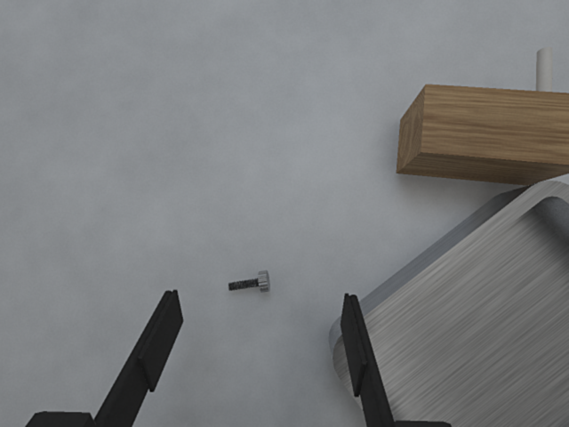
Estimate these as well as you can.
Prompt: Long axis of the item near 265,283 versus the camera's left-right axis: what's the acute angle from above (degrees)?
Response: 9

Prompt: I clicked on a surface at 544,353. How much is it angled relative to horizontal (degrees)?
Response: 0

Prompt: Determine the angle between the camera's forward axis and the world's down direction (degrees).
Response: 9

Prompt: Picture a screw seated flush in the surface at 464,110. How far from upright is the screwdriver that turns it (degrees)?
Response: 0

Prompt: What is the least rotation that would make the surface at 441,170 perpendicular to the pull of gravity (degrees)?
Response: 90

